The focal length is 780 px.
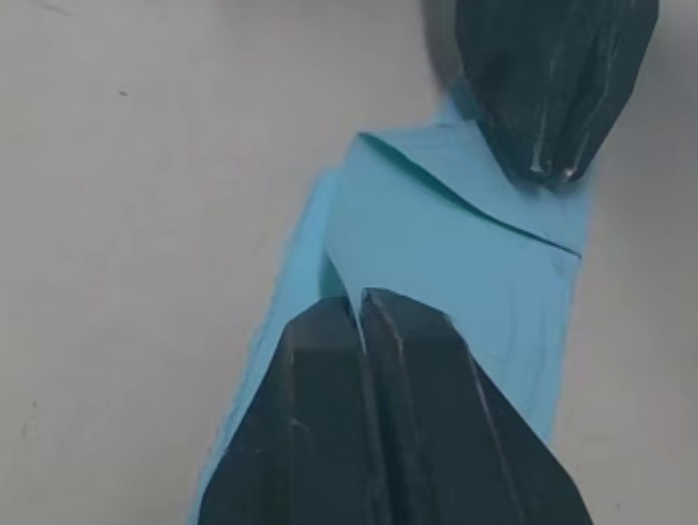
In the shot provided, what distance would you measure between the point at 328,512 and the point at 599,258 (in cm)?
8.8

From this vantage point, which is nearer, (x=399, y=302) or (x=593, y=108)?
(x=399, y=302)

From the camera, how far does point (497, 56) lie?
132 millimetres

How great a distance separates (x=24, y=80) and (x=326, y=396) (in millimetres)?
82

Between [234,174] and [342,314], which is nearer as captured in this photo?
[342,314]

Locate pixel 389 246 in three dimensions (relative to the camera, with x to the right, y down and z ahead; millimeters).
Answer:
(6, -3, 126)

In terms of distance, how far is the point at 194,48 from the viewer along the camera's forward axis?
0.439 ft

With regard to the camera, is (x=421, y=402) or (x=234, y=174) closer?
(x=421, y=402)

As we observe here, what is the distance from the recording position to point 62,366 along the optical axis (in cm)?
10.1

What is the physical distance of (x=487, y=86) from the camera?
136mm

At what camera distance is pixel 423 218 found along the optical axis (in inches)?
5.17

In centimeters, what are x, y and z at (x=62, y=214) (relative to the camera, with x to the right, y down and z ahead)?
(-4.2, -0.7, 11.1)

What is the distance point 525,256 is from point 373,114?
3.6cm

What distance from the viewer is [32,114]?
118 mm

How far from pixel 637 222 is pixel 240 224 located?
0.234 feet

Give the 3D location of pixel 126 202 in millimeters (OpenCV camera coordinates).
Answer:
(-33, -9, 115)

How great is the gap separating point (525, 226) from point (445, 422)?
0.071m

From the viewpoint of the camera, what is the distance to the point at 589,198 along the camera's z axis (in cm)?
14.0

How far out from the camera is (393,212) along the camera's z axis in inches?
5.12

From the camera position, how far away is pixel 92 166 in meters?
0.117

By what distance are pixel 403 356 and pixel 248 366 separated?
0.127 ft
